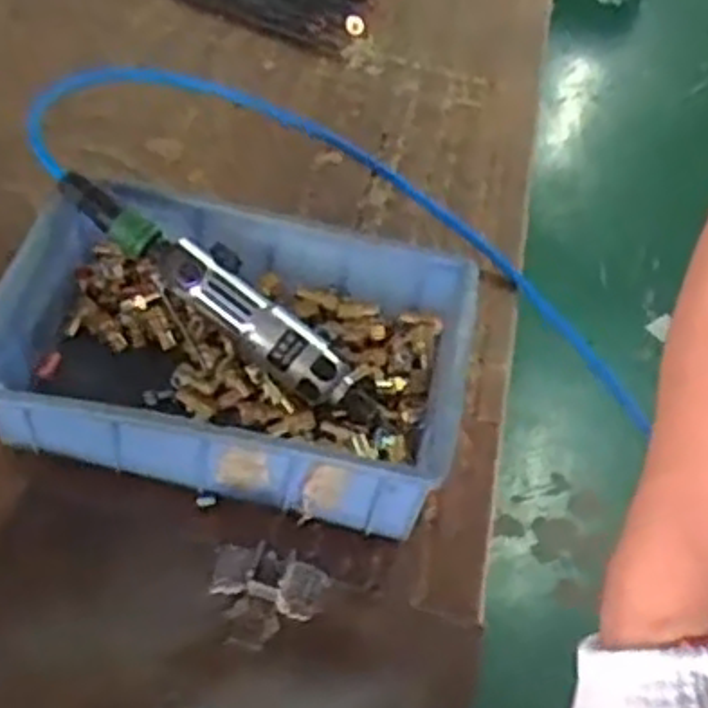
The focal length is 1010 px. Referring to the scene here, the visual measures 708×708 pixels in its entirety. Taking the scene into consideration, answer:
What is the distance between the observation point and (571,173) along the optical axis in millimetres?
2418

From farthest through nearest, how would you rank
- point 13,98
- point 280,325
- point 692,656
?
point 13,98
point 280,325
point 692,656

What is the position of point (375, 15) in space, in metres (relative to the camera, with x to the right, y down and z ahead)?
(0.021, -0.349, 1.087)

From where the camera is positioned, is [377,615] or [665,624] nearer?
[665,624]

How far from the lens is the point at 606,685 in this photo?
1.249ft

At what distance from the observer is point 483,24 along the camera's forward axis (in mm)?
1110

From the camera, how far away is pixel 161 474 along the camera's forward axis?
641 mm

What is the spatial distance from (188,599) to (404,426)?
0.196 m

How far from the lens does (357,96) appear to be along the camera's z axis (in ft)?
3.281

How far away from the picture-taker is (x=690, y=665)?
367mm

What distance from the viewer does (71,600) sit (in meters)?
0.561

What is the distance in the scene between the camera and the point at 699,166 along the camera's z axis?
8.122 feet

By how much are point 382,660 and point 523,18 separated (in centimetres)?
78.6

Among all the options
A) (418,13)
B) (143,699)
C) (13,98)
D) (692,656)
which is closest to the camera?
(692,656)

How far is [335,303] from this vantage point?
751mm

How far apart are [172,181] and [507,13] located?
0.459 metres

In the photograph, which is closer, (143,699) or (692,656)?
(692,656)

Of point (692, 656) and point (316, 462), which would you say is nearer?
point (692, 656)

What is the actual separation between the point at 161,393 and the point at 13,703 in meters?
0.242

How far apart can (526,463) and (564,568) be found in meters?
0.210

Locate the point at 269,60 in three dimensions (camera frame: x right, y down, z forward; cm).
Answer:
(-8.3, -28.2, 100.3)

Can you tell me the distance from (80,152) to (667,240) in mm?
1700

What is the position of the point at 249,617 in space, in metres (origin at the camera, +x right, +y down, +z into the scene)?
(-0.061, 0.154, 0.581)
